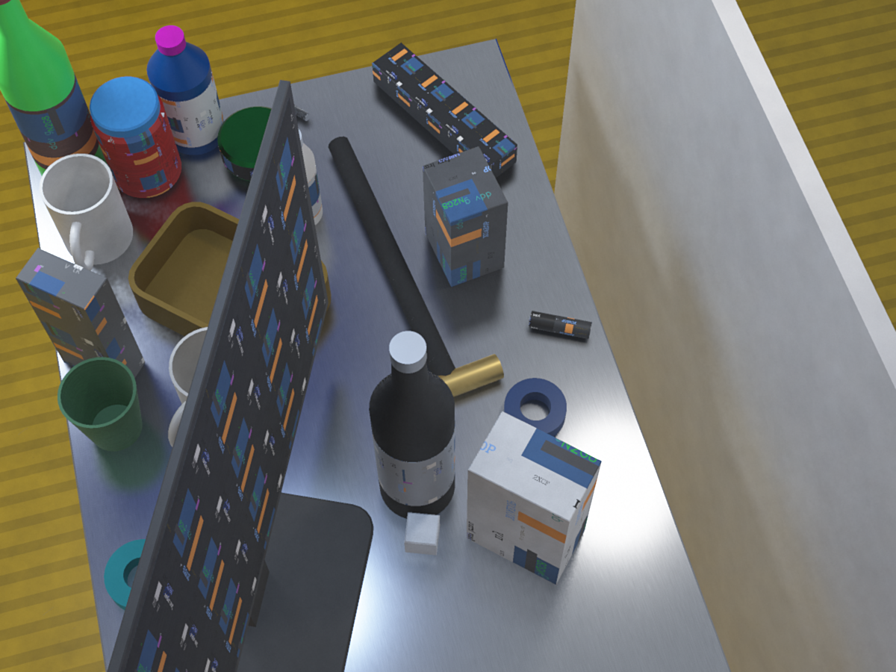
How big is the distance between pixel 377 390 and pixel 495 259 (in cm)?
31.8

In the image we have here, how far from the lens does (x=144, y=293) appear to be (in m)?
1.412

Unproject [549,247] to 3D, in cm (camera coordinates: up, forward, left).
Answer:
(9.7, 149.2, -11.1)

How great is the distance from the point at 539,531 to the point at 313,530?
24.4 centimetres

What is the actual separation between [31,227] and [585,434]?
57.05 inches

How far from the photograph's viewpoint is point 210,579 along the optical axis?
103.1 centimetres

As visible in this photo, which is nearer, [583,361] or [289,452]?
[289,452]

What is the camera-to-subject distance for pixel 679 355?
155.6 cm

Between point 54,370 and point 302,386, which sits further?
point 54,370

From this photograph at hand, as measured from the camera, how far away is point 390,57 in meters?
1.570

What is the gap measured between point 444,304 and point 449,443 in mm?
268

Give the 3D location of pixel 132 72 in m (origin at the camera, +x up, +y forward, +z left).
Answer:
(0.515, 2.646, 0.615)

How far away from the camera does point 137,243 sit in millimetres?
1497

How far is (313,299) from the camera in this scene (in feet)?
4.160

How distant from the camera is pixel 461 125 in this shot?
5.001 ft

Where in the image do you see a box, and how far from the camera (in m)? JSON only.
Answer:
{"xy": [78, 311], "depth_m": 1.269}

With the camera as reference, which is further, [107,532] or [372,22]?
[372,22]

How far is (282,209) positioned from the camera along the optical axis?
1082 mm
